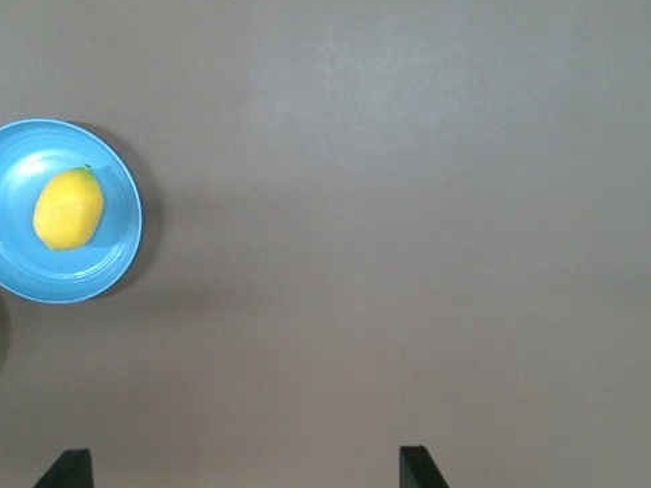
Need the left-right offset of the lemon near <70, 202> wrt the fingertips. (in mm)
left 195 millimeters
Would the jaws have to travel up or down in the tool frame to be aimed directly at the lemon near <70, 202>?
up
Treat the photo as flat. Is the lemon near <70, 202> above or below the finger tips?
above
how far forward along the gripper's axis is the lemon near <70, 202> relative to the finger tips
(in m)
0.363 meters
